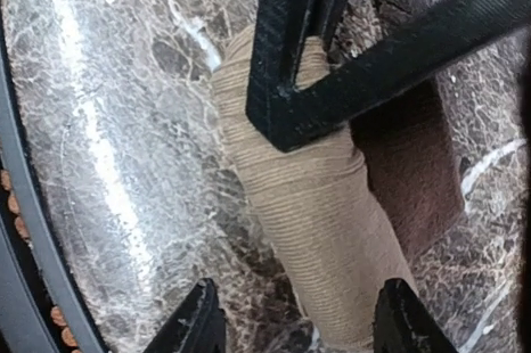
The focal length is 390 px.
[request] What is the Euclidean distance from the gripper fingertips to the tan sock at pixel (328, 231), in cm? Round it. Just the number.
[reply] 2
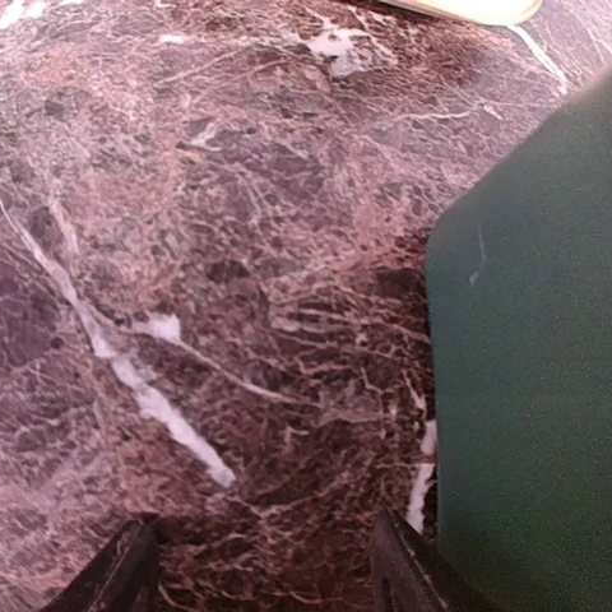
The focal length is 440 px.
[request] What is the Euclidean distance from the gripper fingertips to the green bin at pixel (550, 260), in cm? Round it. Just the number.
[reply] 8
